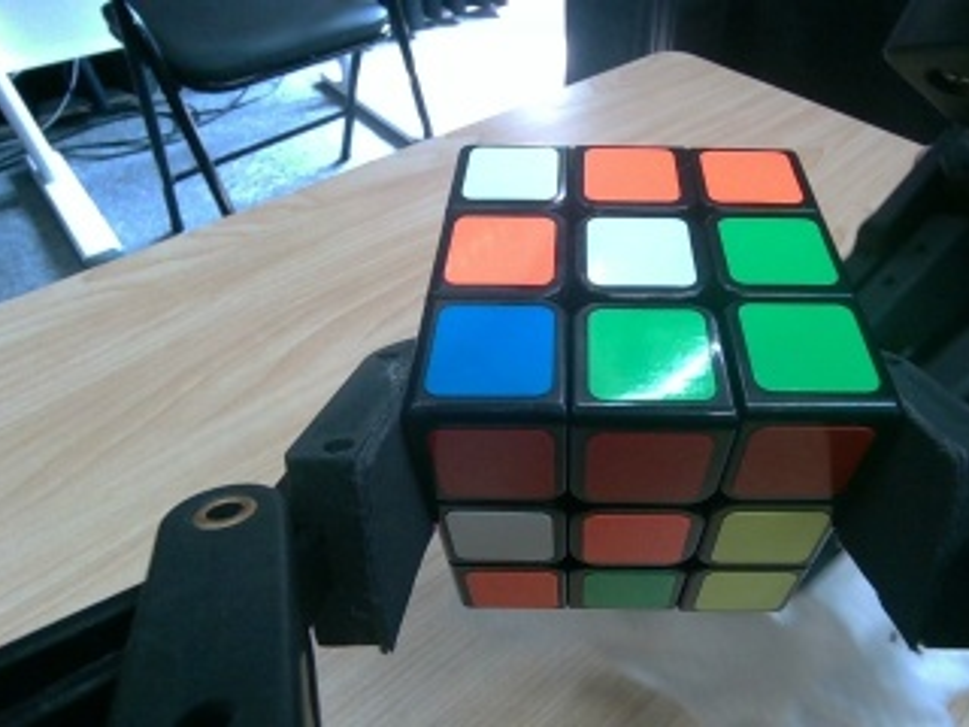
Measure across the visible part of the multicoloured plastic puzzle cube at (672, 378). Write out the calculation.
Actual size ≈ 4.9 cm
Edges: (413, 375), (889, 381)
Apparent size = √((889 − 413)² + (381 − 375)²) = 476 px
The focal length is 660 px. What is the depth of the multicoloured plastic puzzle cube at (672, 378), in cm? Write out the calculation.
Distance = focal length × actual size / apparent size = 660 × 4.9 / 476 = 6.8 cm
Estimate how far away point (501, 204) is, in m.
0.084
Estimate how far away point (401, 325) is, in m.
0.325
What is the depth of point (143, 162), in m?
1.540
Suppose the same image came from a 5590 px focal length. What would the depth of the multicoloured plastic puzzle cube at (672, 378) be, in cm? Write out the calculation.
Distance = focal length × actual size / apparent size = 5590 × 4.9 / 476 = 57.5 cm
